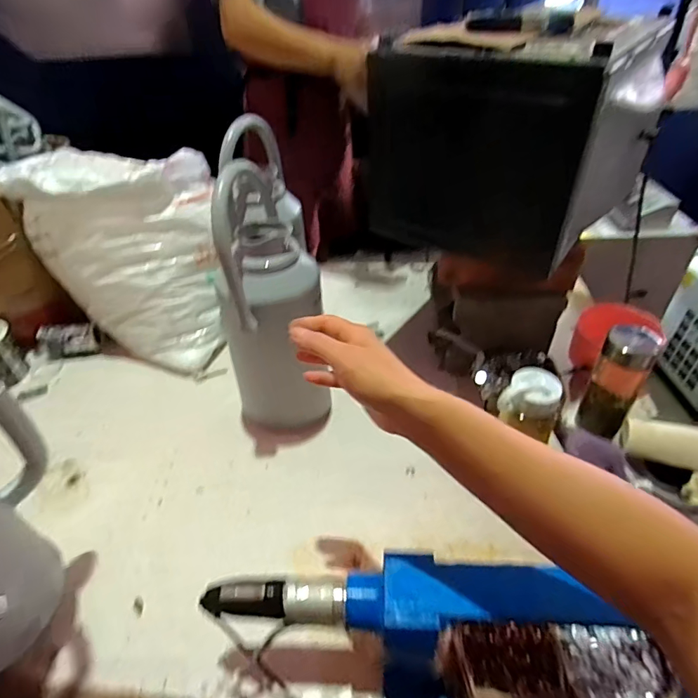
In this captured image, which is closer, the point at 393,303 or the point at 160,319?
the point at 160,319

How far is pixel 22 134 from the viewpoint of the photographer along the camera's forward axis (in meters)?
1.122

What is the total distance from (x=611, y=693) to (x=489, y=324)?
57.8 cm

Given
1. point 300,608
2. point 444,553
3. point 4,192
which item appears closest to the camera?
point 300,608

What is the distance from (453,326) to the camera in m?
0.887

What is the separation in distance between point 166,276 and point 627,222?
1.179m

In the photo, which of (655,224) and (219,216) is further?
(655,224)

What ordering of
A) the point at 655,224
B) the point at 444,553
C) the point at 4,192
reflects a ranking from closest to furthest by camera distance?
the point at 444,553 → the point at 4,192 → the point at 655,224

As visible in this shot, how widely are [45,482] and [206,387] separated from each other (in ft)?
1.007

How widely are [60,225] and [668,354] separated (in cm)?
201.3

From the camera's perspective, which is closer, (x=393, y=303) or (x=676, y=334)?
(x=393, y=303)

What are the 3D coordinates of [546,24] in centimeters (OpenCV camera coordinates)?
(26.3, -43.2, 60.4)

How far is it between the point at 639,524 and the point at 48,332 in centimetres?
105.9

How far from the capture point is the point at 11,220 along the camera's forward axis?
2.960 ft

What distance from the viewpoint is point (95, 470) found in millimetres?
761

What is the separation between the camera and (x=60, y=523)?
683mm

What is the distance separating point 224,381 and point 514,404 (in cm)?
56.7

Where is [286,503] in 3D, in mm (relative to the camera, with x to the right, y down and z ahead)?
(-98, 243, 714)

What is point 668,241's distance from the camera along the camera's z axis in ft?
4.291

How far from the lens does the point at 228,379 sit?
93.0 centimetres

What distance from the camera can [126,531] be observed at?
2.202ft

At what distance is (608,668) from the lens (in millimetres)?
488

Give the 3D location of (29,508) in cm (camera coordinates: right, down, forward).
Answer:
(-49.6, 24.8, 70.5)
